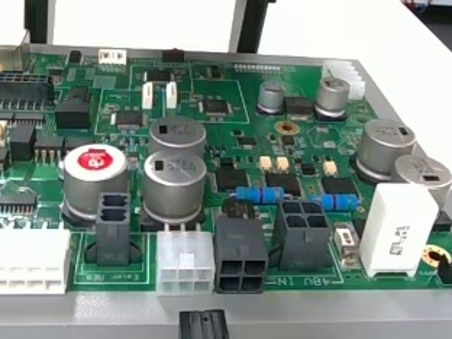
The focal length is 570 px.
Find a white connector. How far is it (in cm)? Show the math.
Pixel: (180, 260)
Opposite edges: (185, 232), (185, 293)
Apparent size = 293 - 232 = 61 px
Physical size ~ 1.6 cm
Distance = focal length * physical size / apparent size = 570 * 1.6 / 61 = 15.0 cm
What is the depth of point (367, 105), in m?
0.25
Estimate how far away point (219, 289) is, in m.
0.15
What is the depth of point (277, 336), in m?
0.14
